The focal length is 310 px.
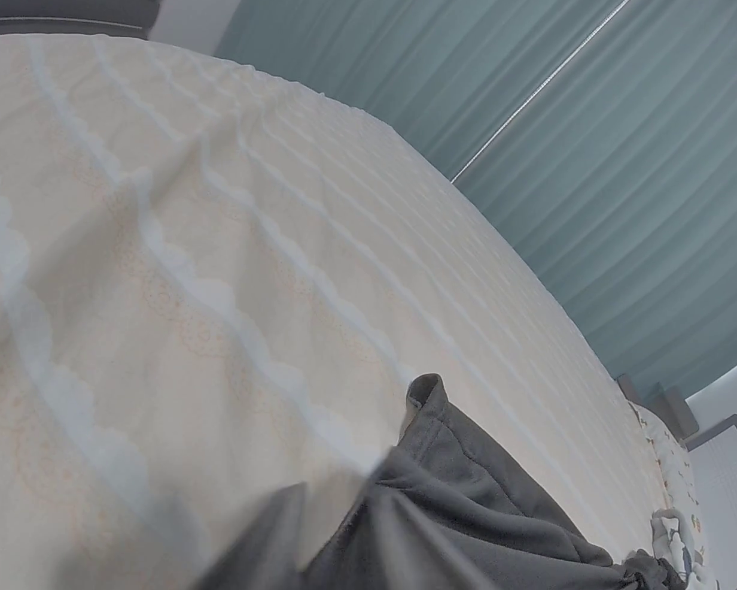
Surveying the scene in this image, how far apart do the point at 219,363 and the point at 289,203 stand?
6.21 inches

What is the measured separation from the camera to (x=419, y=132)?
1.381 meters

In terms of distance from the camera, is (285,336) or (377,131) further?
(377,131)

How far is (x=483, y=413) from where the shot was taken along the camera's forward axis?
229mm

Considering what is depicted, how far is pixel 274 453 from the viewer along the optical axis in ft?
0.355

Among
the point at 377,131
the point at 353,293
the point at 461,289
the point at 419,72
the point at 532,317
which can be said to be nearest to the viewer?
the point at 353,293

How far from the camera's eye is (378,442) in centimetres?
14.6

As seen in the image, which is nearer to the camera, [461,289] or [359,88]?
[461,289]

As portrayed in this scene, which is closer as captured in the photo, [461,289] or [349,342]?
[349,342]

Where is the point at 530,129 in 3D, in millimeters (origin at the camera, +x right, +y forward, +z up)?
(702, 1200, 720)

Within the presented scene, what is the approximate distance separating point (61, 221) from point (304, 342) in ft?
0.434

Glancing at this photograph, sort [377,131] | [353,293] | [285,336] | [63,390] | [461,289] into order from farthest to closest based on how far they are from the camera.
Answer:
[377,131] → [461,289] → [353,293] → [285,336] → [63,390]

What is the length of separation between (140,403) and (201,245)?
91 mm

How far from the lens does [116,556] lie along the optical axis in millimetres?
52

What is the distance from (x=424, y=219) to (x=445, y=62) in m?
1.221

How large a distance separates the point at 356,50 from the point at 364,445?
1748mm

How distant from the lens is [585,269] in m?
1.297

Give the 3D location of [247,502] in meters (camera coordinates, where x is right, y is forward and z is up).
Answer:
(-0.042, 0.089, -0.072)

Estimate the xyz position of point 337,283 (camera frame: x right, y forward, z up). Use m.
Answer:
(-0.021, 0.211, 0.008)

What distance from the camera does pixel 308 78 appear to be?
1.463 metres

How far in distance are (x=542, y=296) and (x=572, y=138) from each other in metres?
0.812

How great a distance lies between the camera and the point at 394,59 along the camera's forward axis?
4.229 feet

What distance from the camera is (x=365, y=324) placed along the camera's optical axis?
201 millimetres
